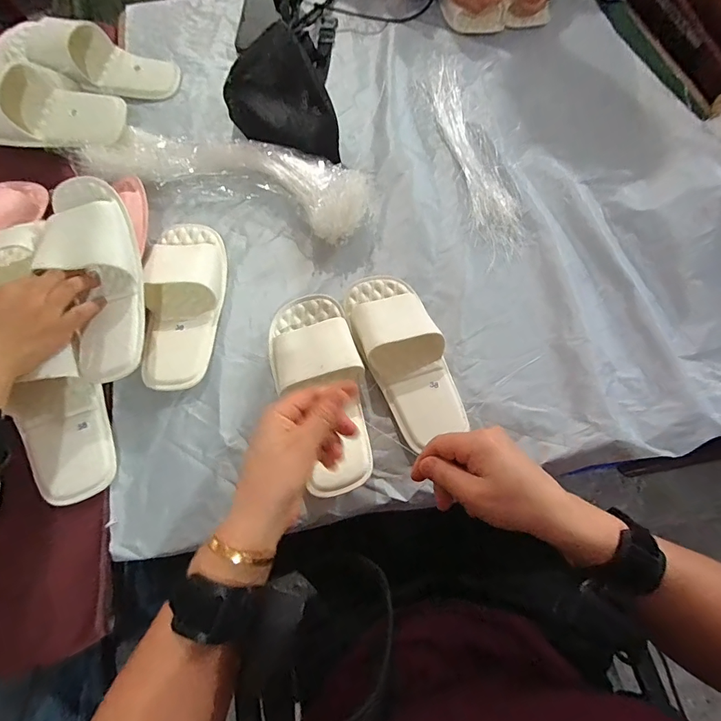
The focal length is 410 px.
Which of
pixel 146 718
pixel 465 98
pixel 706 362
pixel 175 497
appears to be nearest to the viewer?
pixel 146 718

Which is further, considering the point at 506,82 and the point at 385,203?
the point at 506,82

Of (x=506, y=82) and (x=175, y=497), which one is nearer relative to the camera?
(x=175, y=497)

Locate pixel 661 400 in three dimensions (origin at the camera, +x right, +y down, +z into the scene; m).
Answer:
(0.354, 0.047, 0.483)

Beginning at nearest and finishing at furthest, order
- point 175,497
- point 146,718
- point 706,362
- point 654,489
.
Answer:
point 146,718 < point 175,497 < point 706,362 < point 654,489

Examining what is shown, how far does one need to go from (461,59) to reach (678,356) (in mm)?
585

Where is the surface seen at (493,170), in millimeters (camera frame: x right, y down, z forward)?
(194, -277, 601)

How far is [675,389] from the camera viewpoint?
0.485m

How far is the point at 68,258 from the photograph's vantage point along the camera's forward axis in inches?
17.16

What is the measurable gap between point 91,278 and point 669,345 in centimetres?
67.6

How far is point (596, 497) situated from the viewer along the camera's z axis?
1.082m

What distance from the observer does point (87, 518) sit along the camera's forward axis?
43.3cm

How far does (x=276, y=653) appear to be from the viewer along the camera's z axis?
0.436 metres

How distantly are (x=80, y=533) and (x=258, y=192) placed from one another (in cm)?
47.1

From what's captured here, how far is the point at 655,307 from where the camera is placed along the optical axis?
0.527 metres

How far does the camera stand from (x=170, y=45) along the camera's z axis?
0.731m

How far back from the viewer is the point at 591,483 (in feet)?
3.550

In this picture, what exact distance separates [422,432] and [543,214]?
1.196 feet

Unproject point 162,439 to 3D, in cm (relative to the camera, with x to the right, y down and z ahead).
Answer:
(-22.4, 8.9, 46.6)

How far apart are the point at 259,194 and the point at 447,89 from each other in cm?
35.4

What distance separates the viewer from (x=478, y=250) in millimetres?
560

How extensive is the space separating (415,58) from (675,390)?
2.155 feet

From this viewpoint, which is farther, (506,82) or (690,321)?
(506,82)
